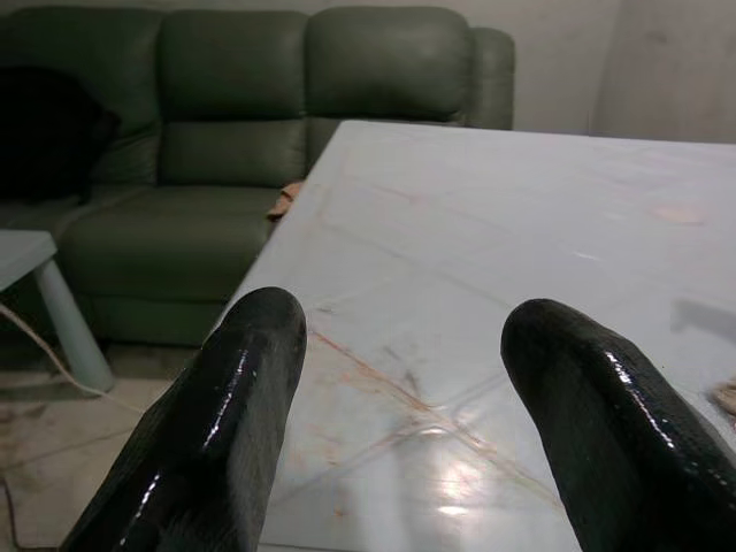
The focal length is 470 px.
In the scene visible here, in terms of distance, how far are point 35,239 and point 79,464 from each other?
48.6cm

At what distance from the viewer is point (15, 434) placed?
3.504 ft

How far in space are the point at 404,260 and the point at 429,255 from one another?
0.076ft

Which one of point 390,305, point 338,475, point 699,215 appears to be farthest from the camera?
point 699,215

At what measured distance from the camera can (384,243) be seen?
391mm

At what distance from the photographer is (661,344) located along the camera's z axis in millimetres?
275

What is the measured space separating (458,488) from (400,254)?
0.691 feet

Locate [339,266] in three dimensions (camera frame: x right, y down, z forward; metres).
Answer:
(-0.024, -0.006, 0.354)

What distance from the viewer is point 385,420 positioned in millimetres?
219

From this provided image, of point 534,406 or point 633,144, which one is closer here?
point 534,406

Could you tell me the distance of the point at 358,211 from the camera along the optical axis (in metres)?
0.454

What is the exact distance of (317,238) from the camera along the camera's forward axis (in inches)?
15.67

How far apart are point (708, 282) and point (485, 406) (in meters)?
0.237

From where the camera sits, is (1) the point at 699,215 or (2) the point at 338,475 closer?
(2) the point at 338,475

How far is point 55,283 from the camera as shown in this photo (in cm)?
102.4

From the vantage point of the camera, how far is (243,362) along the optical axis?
6.9 cm

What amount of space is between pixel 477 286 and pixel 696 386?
13.9 centimetres

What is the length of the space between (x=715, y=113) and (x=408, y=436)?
1.217m

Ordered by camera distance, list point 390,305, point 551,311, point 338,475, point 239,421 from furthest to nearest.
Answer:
point 390,305 > point 338,475 > point 551,311 > point 239,421

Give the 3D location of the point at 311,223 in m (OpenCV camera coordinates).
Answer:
(-0.055, -0.046, 0.426)

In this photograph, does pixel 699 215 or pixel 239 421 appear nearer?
pixel 239 421

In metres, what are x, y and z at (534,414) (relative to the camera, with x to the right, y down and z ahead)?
(0.032, 0.028, 0.093)

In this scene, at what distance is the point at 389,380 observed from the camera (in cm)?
24.4
